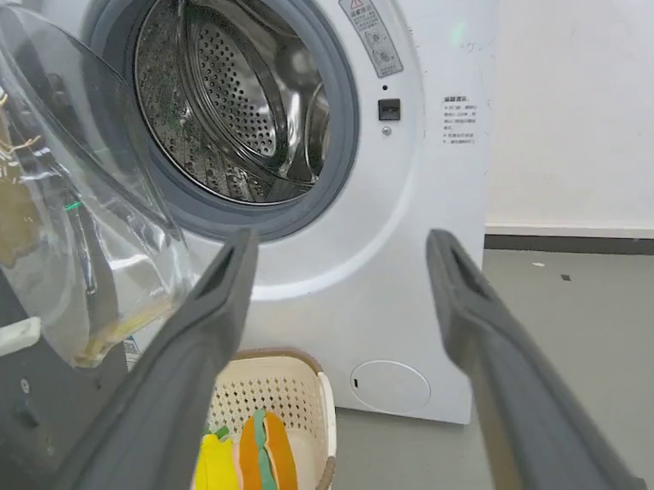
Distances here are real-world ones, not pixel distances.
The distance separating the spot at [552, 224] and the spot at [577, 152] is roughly 176 mm.
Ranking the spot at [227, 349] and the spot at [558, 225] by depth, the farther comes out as the spot at [558, 225].
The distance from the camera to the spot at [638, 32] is 731 mm.
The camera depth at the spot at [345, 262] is 543 mm.
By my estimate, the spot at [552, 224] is 964 mm from the camera.
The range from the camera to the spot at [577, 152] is 869 mm.
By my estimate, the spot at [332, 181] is 489 mm from the camera.
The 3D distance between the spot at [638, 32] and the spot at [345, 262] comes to 723 mm.
